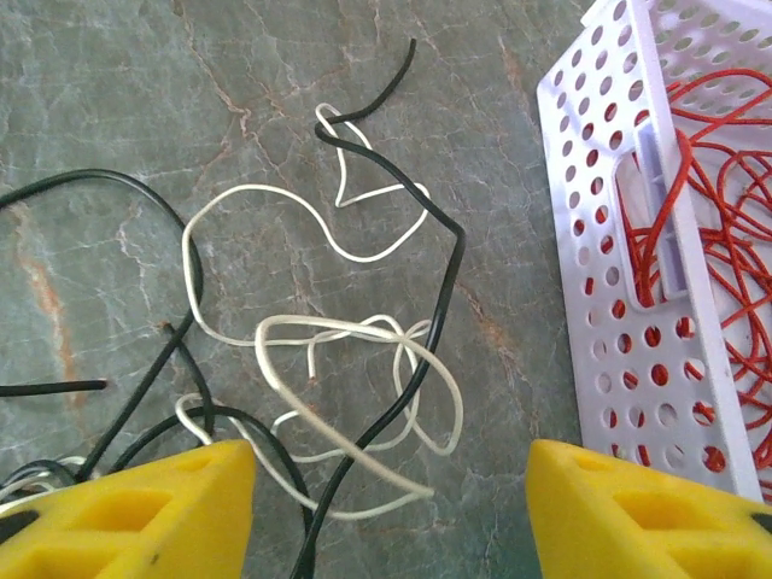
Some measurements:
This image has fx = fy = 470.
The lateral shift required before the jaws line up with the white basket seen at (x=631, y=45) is 101 mm right.
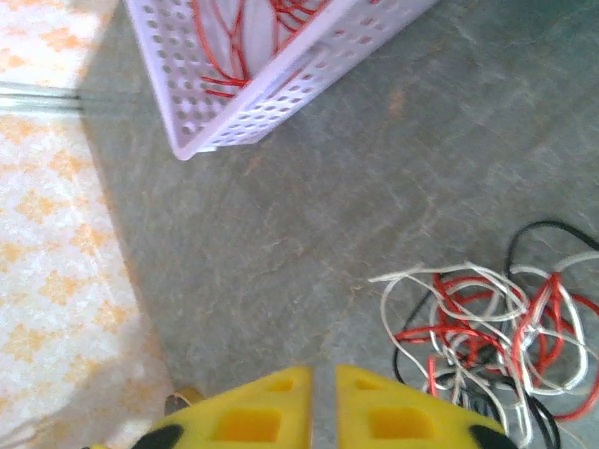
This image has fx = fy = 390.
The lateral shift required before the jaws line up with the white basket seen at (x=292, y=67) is 20 mm left.
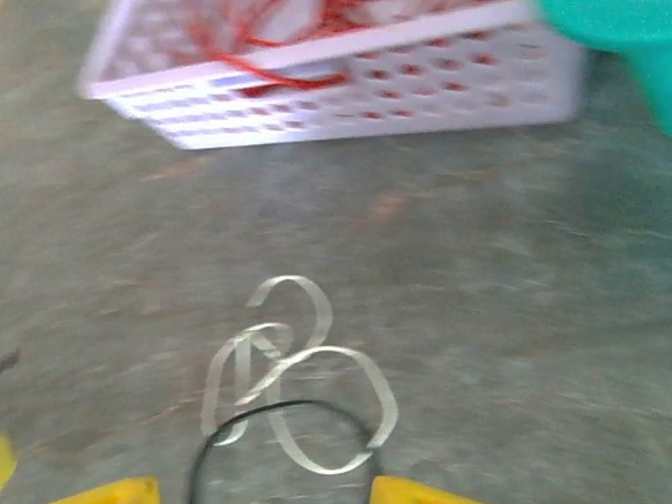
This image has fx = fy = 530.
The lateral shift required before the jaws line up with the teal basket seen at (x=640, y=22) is 90 mm right.
